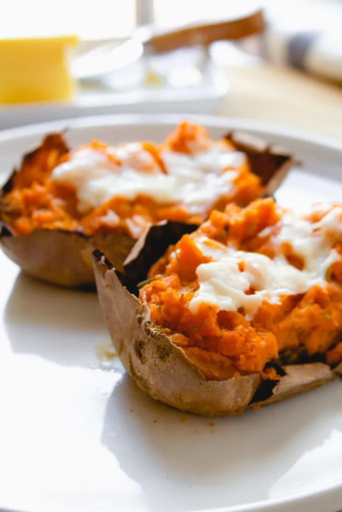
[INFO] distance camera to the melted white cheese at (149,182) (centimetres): 47.9
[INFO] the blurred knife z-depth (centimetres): 71.1
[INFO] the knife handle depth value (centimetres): 70.6
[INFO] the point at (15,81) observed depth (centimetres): 65.5
